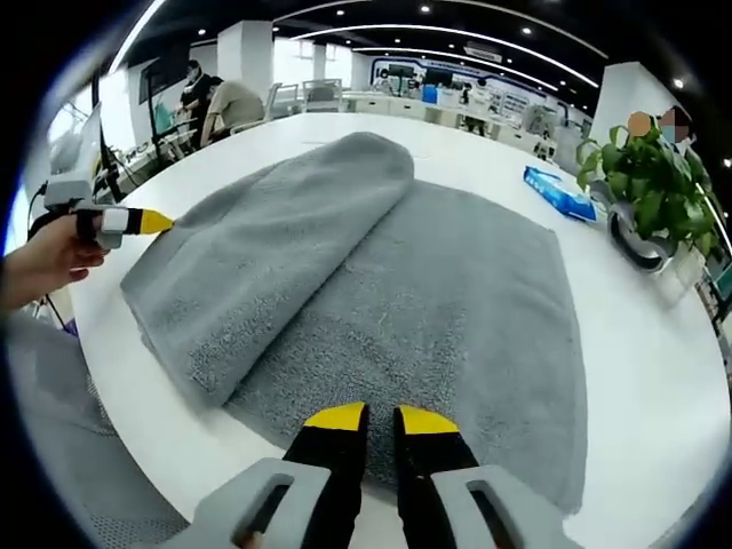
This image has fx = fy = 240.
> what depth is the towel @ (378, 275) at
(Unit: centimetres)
17.8
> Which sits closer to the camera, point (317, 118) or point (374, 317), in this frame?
point (374, 317)
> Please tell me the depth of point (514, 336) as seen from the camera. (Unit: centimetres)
15.0
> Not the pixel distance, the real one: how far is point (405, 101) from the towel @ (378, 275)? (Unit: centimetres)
270.5
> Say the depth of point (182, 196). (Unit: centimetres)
29.1
